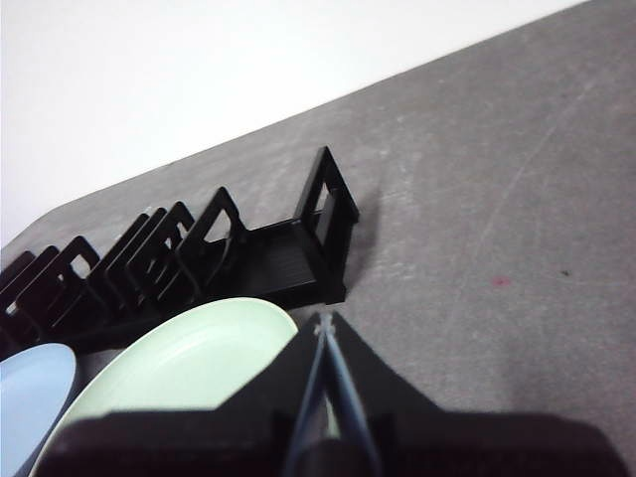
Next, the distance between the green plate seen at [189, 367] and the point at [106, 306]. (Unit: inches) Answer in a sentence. A straight line from the green plate seen at [189, 367] to the point at [106, 306] would be 4.1 inches long.
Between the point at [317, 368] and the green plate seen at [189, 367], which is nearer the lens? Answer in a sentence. Between the green plate seen at [189, 367] and the point at [317, 368], the one more in the foreground is the point at [317, 368].
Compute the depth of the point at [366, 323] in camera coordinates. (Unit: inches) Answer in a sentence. The point at [366, 323] is at a depth of 12.2 inches.
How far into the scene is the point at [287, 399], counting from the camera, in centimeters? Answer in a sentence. The depth of the point at [287, 399] is 8.1 centimeters.
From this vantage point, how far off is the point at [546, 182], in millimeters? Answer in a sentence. Measured from the camera, the point at [546, 182] is 346 millimeters away.
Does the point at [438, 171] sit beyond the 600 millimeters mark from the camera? no
